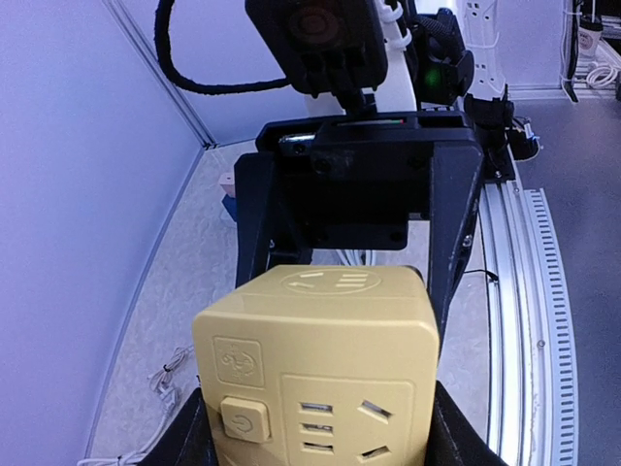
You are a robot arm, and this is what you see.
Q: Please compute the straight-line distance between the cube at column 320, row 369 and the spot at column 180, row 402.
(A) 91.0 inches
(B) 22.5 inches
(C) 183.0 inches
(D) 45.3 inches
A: (B)
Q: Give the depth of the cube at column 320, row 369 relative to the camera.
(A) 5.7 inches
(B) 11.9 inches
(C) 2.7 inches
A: (C)
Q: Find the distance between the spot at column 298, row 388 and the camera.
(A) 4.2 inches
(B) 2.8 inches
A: (B)
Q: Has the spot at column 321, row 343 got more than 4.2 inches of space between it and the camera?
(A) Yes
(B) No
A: (B)
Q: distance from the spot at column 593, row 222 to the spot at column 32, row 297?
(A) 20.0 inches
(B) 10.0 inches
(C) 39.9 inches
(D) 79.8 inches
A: (C)
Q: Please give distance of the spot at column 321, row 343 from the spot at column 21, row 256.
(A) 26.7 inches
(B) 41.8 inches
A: (A)
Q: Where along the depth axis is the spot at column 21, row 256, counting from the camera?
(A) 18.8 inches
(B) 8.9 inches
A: (A)
